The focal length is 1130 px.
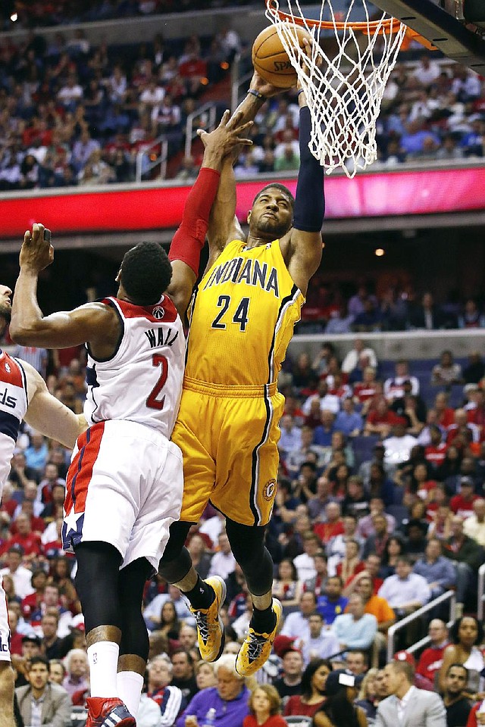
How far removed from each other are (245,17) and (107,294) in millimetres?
6453

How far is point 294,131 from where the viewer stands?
1917 centimetres

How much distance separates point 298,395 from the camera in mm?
16562

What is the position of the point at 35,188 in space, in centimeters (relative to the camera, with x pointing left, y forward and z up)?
(381, 2088, 323)

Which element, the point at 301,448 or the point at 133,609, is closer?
the point at 133,609

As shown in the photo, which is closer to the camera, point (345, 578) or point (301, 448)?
point (345, 578)

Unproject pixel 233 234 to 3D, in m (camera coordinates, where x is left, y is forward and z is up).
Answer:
(0.05, 6.07, 0.69)

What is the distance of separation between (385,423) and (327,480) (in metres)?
1.82

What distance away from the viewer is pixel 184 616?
11531 millimetres

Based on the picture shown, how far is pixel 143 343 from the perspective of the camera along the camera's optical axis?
5.07 metres

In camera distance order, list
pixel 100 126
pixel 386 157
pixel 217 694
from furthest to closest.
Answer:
1. pixel 100 126
2. pixel 386 157
3. pixel 217 694

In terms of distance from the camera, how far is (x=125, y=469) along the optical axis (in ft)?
15.9

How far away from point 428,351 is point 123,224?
237 inches

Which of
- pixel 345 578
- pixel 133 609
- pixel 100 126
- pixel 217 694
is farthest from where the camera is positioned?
pixel 100 126

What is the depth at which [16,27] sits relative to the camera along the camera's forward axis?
25.9m

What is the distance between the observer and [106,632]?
4.57m

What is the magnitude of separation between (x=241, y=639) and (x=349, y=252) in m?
13.6

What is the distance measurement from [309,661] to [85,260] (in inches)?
575

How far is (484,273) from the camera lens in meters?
21.9

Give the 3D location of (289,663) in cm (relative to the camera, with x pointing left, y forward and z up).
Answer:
(-39, 941, -249)

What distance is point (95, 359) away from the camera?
507cm

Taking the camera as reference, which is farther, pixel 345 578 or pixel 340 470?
pixel 340 470

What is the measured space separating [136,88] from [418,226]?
710 cm
